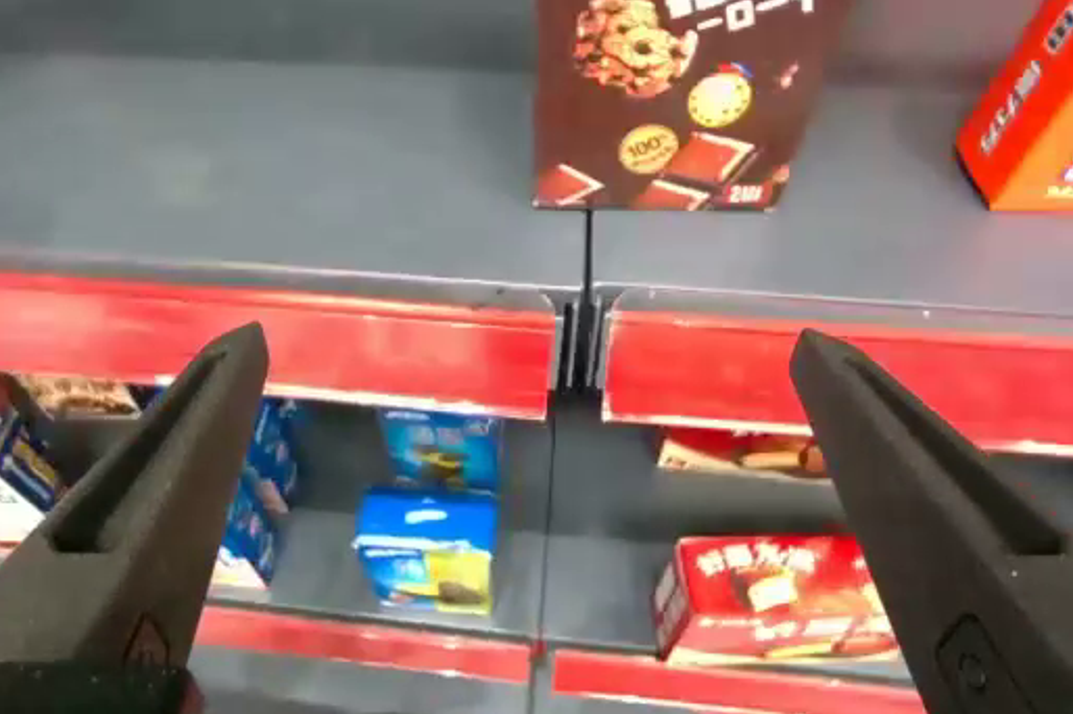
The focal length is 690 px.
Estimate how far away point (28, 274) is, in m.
0.261
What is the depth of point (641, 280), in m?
0.233
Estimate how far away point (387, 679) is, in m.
0.587
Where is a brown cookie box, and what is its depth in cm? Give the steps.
Position in the image: (666, 99)
Edges: (535, 102), (815, 102)
Size in pixels = 815 − 535 = 280 px
True size ≈ 8.8 cm
Depth = focal length × true size ÷ size in pixels = 690 × 8.8 ÷ 280 = 21.7 cm
